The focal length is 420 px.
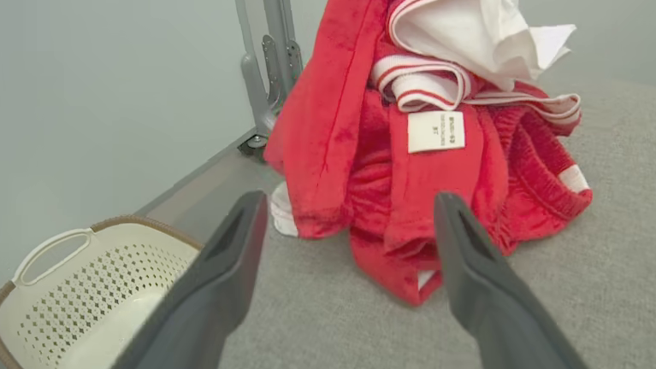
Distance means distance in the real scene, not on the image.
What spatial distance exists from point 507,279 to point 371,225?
0.147 m

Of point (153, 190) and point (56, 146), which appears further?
point (153, 190)

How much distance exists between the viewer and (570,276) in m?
0.217

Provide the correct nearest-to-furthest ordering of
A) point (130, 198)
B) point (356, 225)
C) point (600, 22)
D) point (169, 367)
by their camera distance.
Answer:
point (169, 367) < point (356, 225) < point (600, 22) < point (130, 198)

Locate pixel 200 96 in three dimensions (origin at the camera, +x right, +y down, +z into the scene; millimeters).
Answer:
(-264, -182, 869)

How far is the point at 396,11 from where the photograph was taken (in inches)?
8.76

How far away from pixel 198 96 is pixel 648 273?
2.684ft

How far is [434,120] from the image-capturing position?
219 millimetres

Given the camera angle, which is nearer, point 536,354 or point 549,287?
point 536,354

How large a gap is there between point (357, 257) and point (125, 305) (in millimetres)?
557

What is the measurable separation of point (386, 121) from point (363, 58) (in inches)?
1.46

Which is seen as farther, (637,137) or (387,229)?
(637,137)

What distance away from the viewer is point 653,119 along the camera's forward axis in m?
0.317

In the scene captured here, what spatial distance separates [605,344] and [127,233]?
24.33 inches

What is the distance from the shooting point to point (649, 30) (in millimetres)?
608

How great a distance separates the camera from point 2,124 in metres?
0.587

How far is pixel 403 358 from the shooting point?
20.0 cm

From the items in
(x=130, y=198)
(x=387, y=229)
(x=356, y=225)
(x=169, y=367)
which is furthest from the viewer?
(x=130, y=198)

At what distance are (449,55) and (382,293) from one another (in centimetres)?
13.5

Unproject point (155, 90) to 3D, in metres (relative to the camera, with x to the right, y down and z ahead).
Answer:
(-0.322, -0.175, 0.782)

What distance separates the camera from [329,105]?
22.6cm

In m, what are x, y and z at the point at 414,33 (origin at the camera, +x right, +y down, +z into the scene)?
(0.048, -0.083, 0.228)

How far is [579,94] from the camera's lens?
1.184 feet
